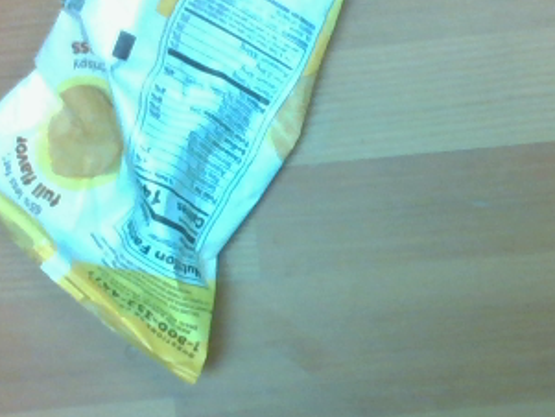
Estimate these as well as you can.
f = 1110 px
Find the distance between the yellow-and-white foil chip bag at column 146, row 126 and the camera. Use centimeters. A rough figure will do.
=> 39 cm.
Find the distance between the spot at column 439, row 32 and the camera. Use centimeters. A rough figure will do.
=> 40 cm.
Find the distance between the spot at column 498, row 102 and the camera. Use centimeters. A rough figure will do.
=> 40 cm.
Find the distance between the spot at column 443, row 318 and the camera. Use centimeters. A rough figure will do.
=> 40 cm.
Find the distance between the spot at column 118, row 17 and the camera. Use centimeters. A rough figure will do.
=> 40 cm.
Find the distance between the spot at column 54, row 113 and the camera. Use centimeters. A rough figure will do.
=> 40 cm.
